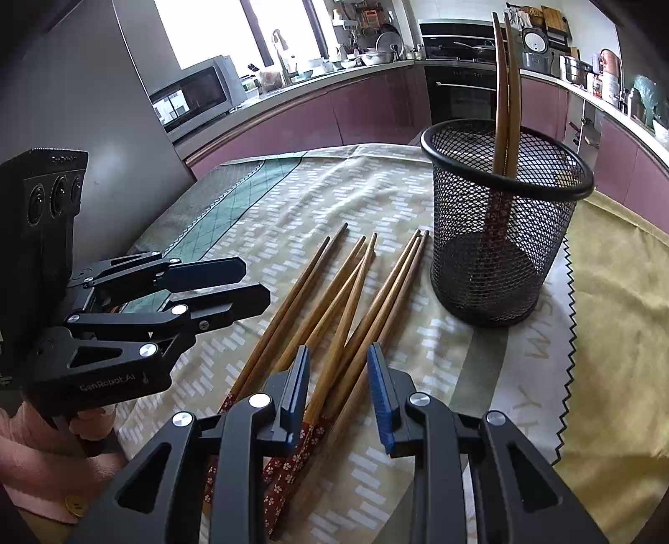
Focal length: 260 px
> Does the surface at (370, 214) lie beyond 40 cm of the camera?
no
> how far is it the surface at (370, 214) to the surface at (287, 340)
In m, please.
About 0.138 m, straight-line.
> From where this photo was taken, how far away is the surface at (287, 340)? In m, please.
Maybe 0.166 m.
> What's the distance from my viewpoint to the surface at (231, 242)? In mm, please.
I'd estimate 261 mm.
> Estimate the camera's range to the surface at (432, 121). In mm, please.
About 1848 mm from the camera.
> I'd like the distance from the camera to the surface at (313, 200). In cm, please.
Approximately 26.9 cm.
